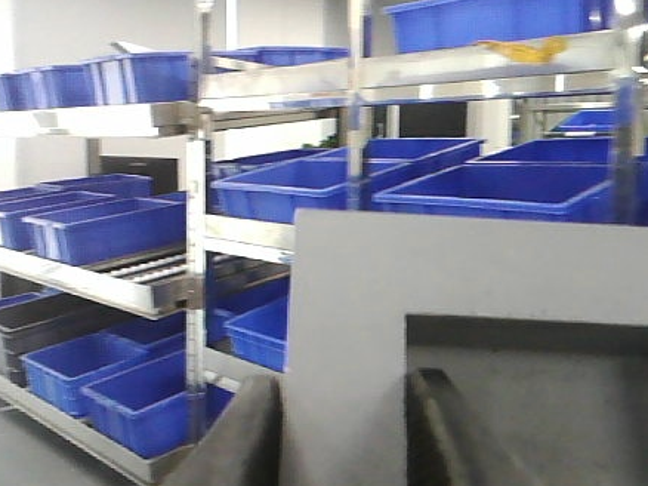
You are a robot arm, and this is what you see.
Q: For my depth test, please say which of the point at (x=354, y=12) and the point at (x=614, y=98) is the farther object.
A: The point at (x=354, y=12).
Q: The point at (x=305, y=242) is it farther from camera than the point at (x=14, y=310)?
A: No.
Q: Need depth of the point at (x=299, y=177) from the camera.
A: Approx. 7.6 ft.
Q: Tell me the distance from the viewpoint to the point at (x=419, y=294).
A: Approx. 0.4 ft.
